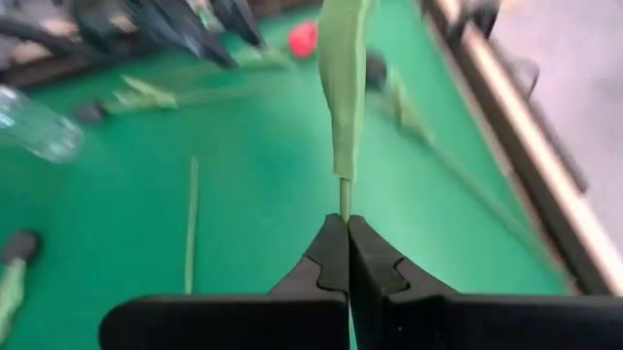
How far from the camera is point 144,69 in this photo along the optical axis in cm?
55.9

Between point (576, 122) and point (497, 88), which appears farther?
point (576, 122)

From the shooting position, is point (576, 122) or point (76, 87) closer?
point (76, 87)

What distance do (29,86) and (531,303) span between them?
0.791 m

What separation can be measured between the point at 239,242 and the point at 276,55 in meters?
0.312

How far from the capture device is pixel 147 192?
438mm

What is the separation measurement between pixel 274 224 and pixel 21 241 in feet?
1.128

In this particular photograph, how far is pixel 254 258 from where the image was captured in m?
0.368

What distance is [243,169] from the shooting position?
42.9 centimetres

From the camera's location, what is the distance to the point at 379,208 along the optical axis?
370 mm

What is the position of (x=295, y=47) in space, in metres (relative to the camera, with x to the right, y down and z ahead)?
(-0.033, -0.209, 0.503)

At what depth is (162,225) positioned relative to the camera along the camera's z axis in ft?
1.345

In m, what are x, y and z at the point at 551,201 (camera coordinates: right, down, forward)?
(0.246, 0.026, 0.325)

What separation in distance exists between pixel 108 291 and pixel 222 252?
14.9 cm

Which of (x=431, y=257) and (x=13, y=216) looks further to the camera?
(x=13, y=216)

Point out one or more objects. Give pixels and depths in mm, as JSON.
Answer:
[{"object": "long leaf", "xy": [343, 87], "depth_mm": 104}]

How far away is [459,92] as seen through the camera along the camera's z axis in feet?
1.392

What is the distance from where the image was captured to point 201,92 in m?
0.513
